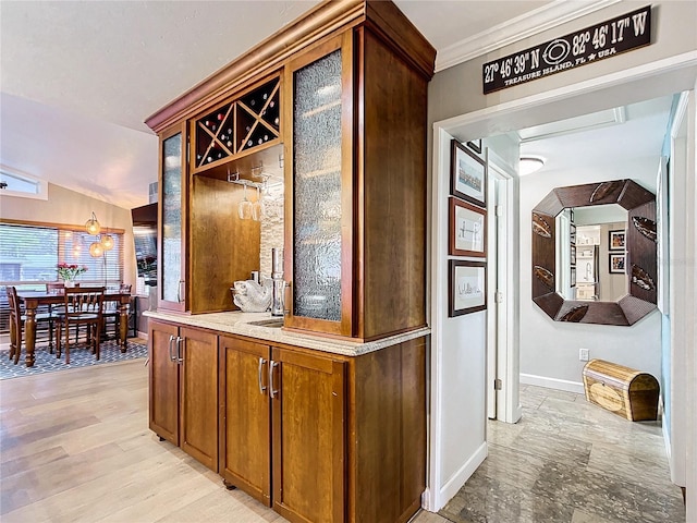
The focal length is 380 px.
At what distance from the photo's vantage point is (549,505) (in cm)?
212

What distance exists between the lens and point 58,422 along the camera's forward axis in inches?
127

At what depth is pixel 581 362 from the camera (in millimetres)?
4082

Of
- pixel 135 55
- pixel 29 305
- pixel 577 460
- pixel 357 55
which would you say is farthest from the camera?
pixel 29 305

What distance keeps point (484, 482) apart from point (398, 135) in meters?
2.13

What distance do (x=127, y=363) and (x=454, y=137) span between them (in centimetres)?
531

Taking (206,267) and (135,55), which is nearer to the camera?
(135,55)

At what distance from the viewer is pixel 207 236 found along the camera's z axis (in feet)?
9.11

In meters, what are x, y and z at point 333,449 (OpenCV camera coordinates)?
(-0.06, 0.82, 1.65)

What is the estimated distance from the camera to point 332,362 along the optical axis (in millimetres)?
1636

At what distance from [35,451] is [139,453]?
2.52ft

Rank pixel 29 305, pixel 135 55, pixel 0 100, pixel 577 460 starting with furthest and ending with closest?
pixel 29 305 → pixel 0 100 → pixel 577 460 → pixel 135 55

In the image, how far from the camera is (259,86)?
2174 millimetres

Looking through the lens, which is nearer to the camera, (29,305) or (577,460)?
(577,460)

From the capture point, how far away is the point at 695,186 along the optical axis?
160 cm

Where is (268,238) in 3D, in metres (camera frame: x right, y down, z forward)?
(-0.66, -0.19, 3.11)

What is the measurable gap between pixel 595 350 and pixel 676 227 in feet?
6.73

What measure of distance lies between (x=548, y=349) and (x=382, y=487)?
10.8 ft

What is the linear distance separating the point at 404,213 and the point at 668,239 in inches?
88.8

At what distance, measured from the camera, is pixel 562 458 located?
2643 mm

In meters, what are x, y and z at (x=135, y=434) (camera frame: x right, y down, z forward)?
(-1.67, 1.36, 2.98)

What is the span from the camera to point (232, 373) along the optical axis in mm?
2166

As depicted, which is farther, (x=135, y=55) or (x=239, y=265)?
(x=239, y=265)
